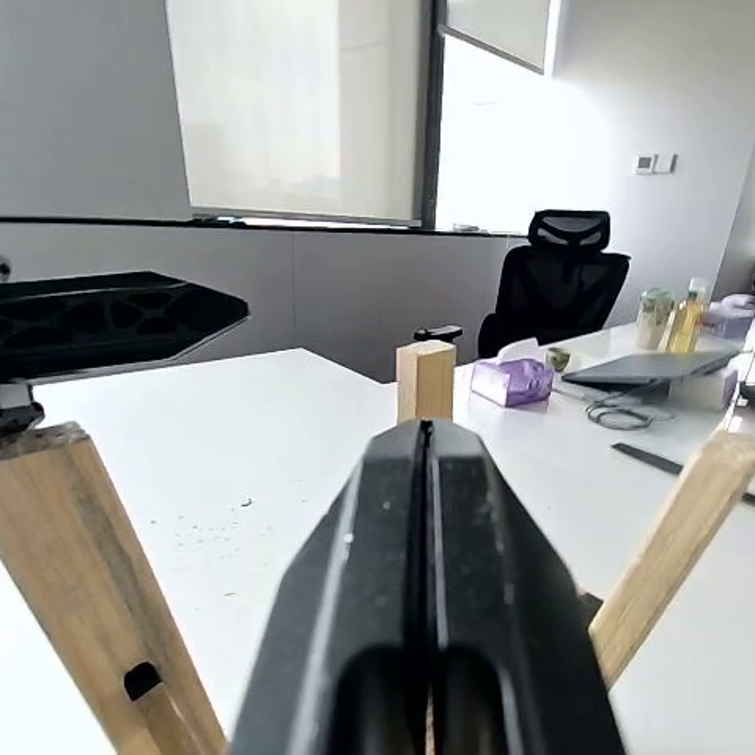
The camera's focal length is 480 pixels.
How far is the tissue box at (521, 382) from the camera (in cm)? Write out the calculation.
Actual size ~ 14.1 cm
Edge pixels: (470, 384), (551, 381)
Size in pixels = sqrt((551 - 470)**2 + (384 - 381)**2) = 81 px
Depth = focal length * actual size / size in pixels = 480 * 14.1 / 81 = 83.6 cm
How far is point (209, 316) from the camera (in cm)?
14.5
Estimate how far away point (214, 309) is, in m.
0.14
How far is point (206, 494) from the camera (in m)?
0.47
